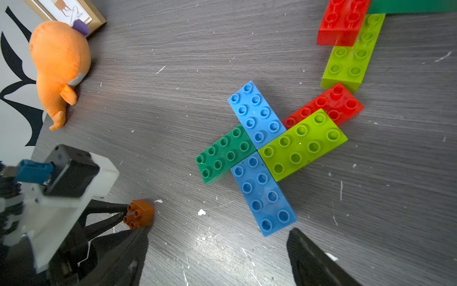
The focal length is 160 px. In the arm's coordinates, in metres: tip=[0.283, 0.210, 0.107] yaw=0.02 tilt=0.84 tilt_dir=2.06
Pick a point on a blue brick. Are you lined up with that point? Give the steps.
Blue brick: pixel (272, 211)
Spot straight below the gripper: (259, 215)
Gap right in the image ≈ 0.020 m
Gap up in the image ≈ 0.008 m
Image right, in the arm's axes = (cos(yaw), sin(yaw)) = (cos(0.02), sin(0.02)) = (1.000, 0.020)
Image up, in the arm's axes = (-sin(yaw), cos(yaw)) = (-0.020, 1.000)
Move = gap right × image right + gap up × image up = 0.020 × (1.000, 0.020) + 0.008 × (-0.020, 1.000) = (0.020, 0.008) m
Goal = tip + move = (0.283, 0.210) + (0.020, 0.008) = (0.303, 0.218) m
Length of the move = √(0.020² + 0.008²) = 0.022 m
Lined up (within 0.02 m)? 0.022 ≥ 0.02, so no
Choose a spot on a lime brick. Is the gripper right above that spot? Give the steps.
Lime brick: pixel (316, 135)
Spot straight below the gripper: (259, 215)
Gap right in the image ≈ 0.060 m
Gap up in the image ≈ 0.066 m
Image right, in the arm's axes = (cos(yaw), sin(yaw)) = (cos(0.02), sin(0.02)) = (1.000, 0.020)
Image up, in the arm's axes = (-sin(yaw), cos(yaw)) = (-0.020, 1.000)
Move = gap right × image right + gap up × image up = 0.060 × (1.000, 0.020) + 0.066 × (-0.020, 1.000) = (0.059, 0.067) m
Goal = tip + move = (0.283, 0.210) + (0.059, 0.067) = (0.342, 0.277) m
Length of the move = √(0.059² + 0.067²) = 0.089 m
Lined up (within 0.02 m)? 0.089 ≥ 0.02, so no
